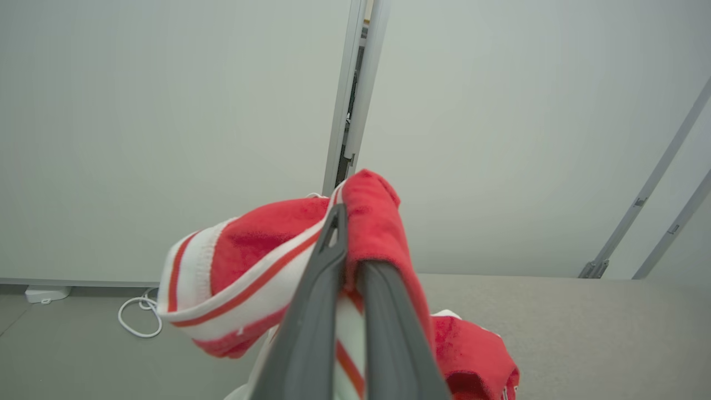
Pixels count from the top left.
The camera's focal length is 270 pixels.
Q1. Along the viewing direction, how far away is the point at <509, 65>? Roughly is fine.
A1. 613 mm

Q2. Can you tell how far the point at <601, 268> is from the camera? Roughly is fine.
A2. 974 mm

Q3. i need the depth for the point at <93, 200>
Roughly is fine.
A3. 590 mm

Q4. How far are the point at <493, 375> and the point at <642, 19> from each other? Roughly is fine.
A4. 912 mm

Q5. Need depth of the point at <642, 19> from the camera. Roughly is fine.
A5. 602 mm

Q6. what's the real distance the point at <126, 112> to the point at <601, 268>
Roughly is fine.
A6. 1523 mm

